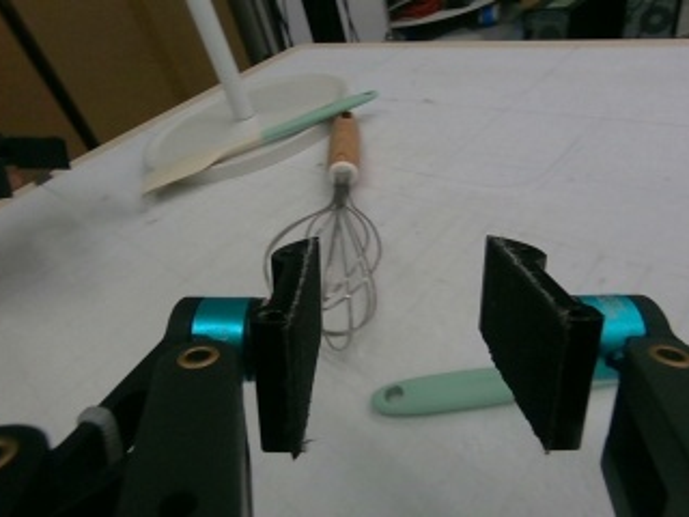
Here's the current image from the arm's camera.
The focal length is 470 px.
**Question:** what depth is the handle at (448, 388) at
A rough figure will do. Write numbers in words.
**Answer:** Seven inches.

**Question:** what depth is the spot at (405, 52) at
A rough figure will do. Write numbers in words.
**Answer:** Twenty-one inches.

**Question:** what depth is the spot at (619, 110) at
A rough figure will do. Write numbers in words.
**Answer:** Twelve inches.

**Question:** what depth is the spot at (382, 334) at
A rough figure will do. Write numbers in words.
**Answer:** Eight inches.

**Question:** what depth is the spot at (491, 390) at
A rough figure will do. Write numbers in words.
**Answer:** Seven inches.

